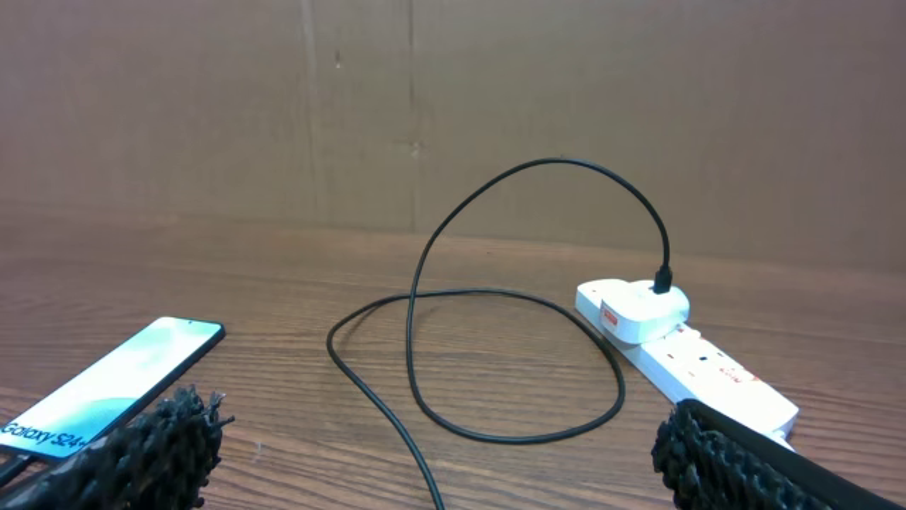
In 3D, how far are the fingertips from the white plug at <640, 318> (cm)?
31.6 centimetres.
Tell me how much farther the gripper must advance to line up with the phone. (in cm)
19.2 centimetres.
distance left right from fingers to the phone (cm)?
Left 26.5 centimetres.
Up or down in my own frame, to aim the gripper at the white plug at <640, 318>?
Down.
